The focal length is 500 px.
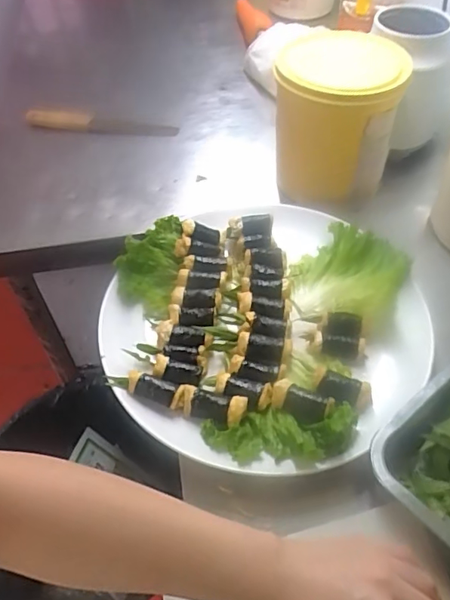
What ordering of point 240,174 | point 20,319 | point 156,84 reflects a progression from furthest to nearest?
point 20,319 → point 156,84 → point 240,174

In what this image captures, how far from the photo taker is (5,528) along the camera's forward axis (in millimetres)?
308

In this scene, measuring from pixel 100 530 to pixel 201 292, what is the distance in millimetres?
288

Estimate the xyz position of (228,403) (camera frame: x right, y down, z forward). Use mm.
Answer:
(3, 96, 477)

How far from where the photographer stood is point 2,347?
1618 mm

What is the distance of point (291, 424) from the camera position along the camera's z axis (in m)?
0.462

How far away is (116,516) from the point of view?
33.2cm

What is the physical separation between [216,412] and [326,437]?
0.102 metres

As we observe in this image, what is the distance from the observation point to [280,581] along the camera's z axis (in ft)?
1.112

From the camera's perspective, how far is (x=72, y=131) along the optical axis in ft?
2.880

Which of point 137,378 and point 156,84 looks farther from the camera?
point 156,84

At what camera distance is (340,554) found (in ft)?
1.155

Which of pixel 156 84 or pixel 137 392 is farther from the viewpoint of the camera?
pixel 156 84

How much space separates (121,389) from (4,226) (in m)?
0.364

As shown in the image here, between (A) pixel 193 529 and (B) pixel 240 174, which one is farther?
(B) pixel 240 174

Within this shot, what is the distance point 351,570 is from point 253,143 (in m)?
0.673

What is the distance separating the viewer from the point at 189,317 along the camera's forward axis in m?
0.550

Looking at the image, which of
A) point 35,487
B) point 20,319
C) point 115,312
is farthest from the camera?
point 20,319

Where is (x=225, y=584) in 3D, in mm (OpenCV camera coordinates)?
(0, 184, 337)

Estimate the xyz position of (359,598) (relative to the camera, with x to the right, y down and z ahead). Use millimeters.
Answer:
(84, 187, 324)

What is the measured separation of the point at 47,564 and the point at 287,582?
0.152 meters

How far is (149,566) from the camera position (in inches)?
13.05

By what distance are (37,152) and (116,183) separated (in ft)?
0.567
